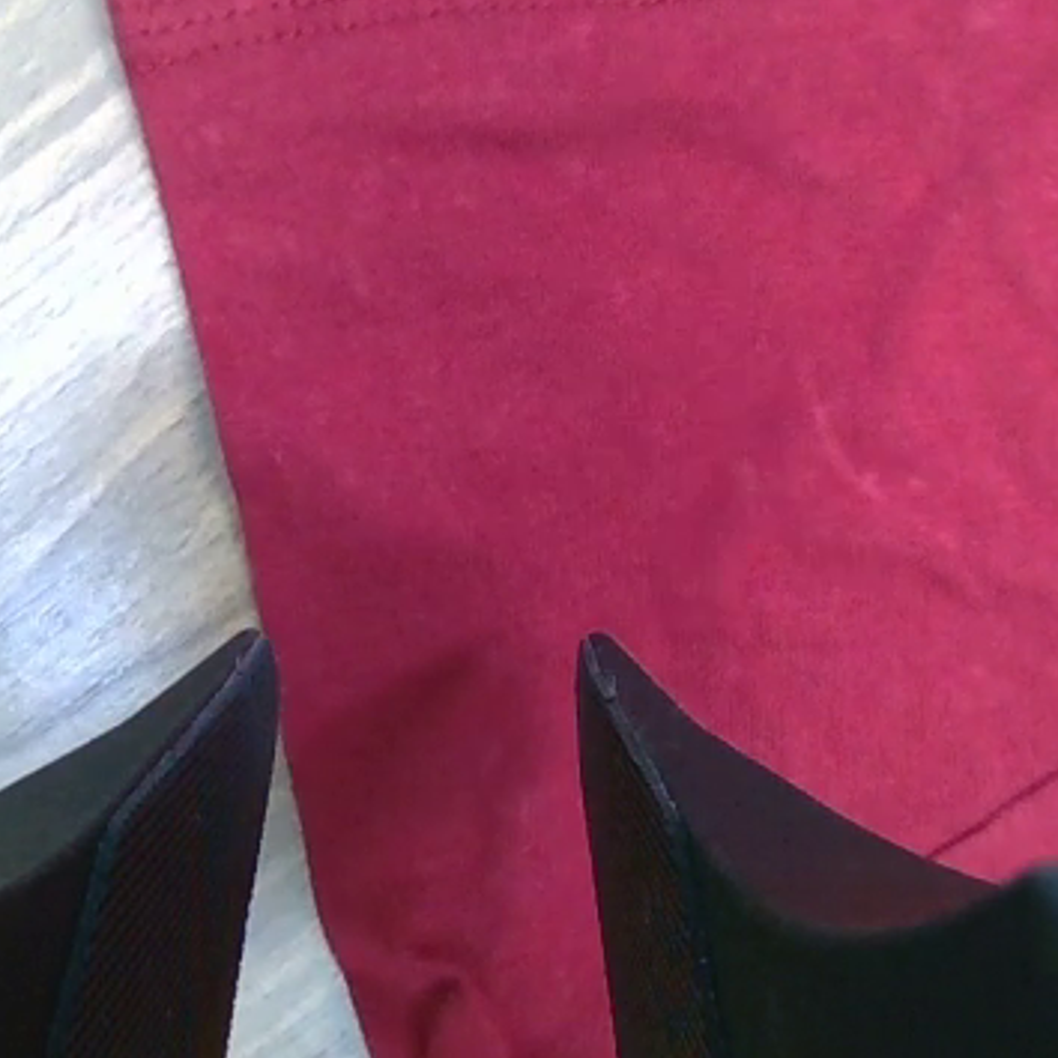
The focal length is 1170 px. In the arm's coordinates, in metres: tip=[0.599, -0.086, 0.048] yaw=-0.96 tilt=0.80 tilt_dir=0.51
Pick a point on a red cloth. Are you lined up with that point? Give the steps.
Red cloth: at (760, 288)
Spot straight below the gripper: (411, 631)
Error right in the picture: about 0.050 m
Error up in the picture: about 0.048 m
Picture right, in the arm's axes = (cos(yaw), sin(yaw)) = (cos(-0.96), sin(-0.96)) = (0.574, -0.819)
Picture up, in the arm's axes = (-sin(yaw), cos(yaw)) = (0.819, 0.574)
Move = error right * picture right + error up * picture up = 0.050 * (0.574, -0.819) + 0.048 * (0.819, 0.574) = (0.068, -0.013) m
Goal = tip + move = (0.599, -0.086) + (0.068, -0.013) = (0.667, -0.099) m
Distance to move = sqrt(0.068^2 + (-0.013)^2) = 0.069 m
Lined up (within 0.02 m)? 0.069 >= 0.02, so no
